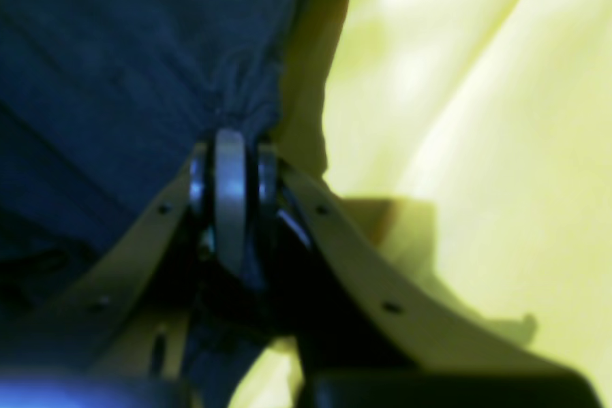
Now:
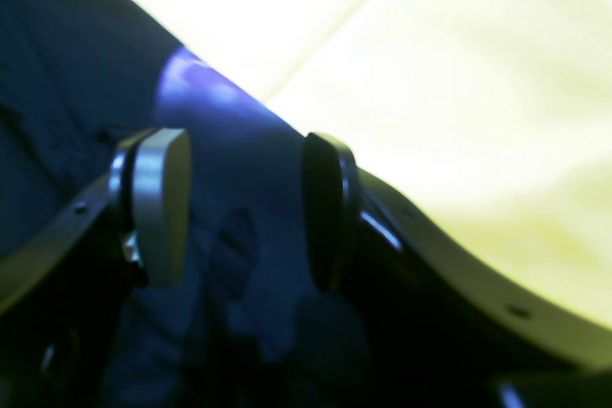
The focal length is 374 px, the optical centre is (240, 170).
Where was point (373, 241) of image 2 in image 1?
on the gripper
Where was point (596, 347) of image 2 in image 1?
on the gripper
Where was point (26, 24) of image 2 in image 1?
out of view
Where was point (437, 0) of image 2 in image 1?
out of view
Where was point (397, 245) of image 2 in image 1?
on the gripper
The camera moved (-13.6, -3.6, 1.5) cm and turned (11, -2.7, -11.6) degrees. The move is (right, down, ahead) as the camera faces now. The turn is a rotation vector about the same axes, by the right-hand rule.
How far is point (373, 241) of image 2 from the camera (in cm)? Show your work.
Same point in image 1: it moves with the camera, so can't triangulate
Depth by eye ~ 8.0 cm
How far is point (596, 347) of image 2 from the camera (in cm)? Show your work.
Same point in image 1: it moves with the camera, so can't triangulate
Depth by eye ~ 4.6 cm
